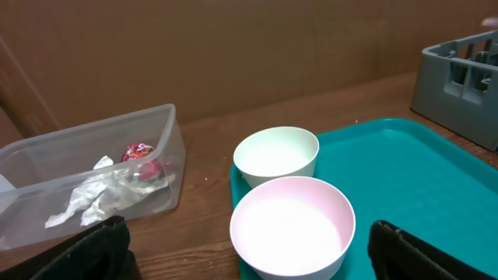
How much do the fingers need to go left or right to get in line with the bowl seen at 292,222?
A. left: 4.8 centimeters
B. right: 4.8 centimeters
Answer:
B.
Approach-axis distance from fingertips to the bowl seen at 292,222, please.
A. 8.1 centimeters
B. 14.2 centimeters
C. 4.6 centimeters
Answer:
B.
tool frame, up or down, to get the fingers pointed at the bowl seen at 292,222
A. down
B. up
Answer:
A.
